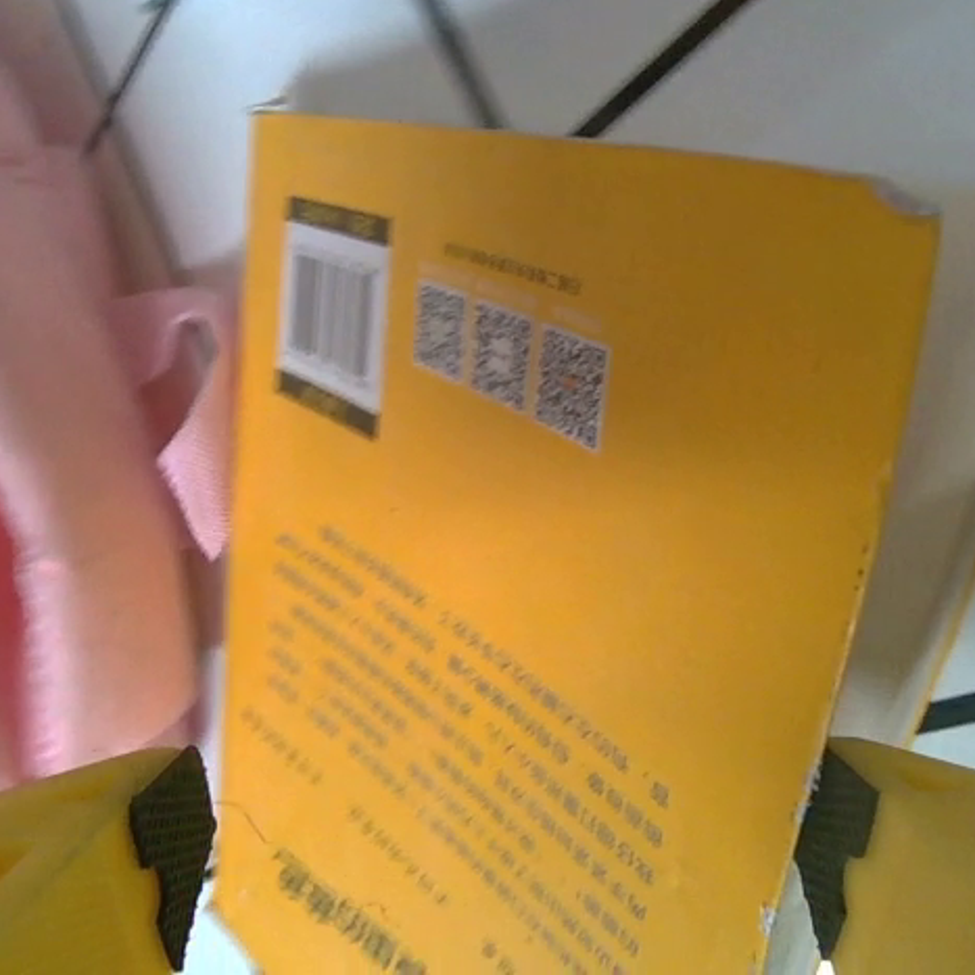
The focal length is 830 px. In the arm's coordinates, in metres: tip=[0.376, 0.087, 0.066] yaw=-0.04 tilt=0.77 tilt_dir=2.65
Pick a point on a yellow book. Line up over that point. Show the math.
Yellow book: at (543, 516)
Going straight down, the gripper lands at: (594, 727)
Offset right in the picture ≈ -0.008 m
Offset up in the picture ≈ 0.027 m
Picture right, in the arm's axes = (cos(yaw), sin(yaw)) = (cos(-0.04), sin(-0.04)) = (0.999, -0.040)
Picture up, in the arm's axes = (-sin(yaw), cos(yaw)) = (0.040, 0.999)
Move = offset right × picture right + offset up × picture up = -0.008 × (0.999, -0.040) + 0.027 × (0.040, 0.999) = (-0.007, 0.027) m
New position = tip + move = (0.376, 0.087) + (-0.007, 0.027) = (0.369, 0.114) m
Distance to move = √((-0.007)² + 0.027²) = 0.028 m
Lined up already (within 0.02 m)? 0.028 ≥ 0.02, so no
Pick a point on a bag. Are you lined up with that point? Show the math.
Bag: at (21, 391)
Going straight down, the gripper lands at: (594, 727)
Offset right in the picture ≈ -0.154 m
Offset up in the picture ≈ 0.043 m
Picture right, in the arm's axes = (cos(yaw), sin(yaw)) = (cos(-0.04), sin(-0.04)) = (0.999, -0.040)
Picture up, in the arm's axes = (-sin(yaw), cos(yaw)) = (0.040, 0.999)
Move = offset right × picture right + offset up × picture up = -0.154 × (0.999, -0.040) + 0.043 × (0.040, 0.999) = (-0.152, 0.049) m
New position = tip + move = (0.376, 0.087) + (-0.152, 0.049) = (0.224, 0.136) m
Distance to move = √((-0.152)² + 0.049²) = 0.160 m
Lined up (within 0.02 m)? 0.160 ≥ 0.02, so no
